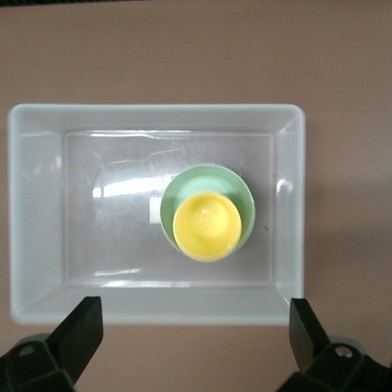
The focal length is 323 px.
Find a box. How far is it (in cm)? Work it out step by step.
Position in the image: (156, 112)
Edges: (9, 214), (304, 214)
Span in pixels = 304 - 9 = 295 px
Physical span: about 32.3 cm
Depth = focal length * physical span / span in pixels = 323 * 32.3 / 295 = 35.4 cm
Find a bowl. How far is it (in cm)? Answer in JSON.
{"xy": [190, 181], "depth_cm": 41.7}
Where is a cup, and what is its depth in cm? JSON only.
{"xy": [206, 227], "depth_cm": 36.7}
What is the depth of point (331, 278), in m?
0.453
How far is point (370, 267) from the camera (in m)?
0.453
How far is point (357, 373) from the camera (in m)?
0.095
